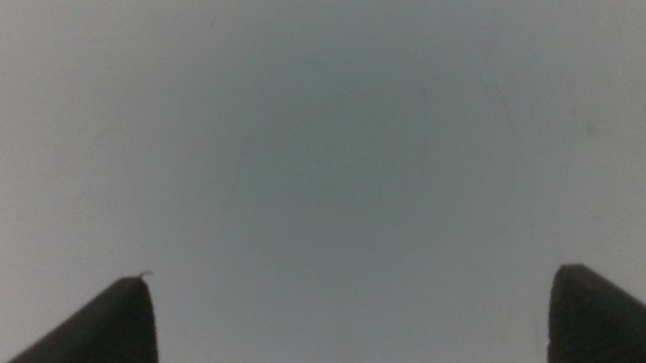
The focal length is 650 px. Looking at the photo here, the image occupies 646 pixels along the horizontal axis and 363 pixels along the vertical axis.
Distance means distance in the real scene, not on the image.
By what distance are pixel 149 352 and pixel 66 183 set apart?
201 mm

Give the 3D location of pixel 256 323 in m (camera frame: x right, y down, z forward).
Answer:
(-0.031, 0.066, 0.304)

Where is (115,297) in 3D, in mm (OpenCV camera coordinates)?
(-34, 19, 107)

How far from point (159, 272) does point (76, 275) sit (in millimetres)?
36

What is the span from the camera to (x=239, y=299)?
11.93 inches

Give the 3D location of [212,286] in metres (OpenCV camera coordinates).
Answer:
(-0.051, 0.048, 0.302)

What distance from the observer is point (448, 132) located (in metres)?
0.310

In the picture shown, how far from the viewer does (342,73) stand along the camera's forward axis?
306 millimetres

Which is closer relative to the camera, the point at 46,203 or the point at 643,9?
the point at 46,203

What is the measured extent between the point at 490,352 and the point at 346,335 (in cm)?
7.0

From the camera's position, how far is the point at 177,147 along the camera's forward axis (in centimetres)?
30.0

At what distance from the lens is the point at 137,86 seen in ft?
0.978

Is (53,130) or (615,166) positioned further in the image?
(615,166)

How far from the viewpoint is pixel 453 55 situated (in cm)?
31.0

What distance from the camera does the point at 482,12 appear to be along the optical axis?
1.019 ft

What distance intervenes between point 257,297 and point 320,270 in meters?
0.032

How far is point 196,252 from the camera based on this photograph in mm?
301

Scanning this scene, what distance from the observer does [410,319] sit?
0.310m

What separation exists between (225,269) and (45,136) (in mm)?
101

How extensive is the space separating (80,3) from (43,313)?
5.57 inches
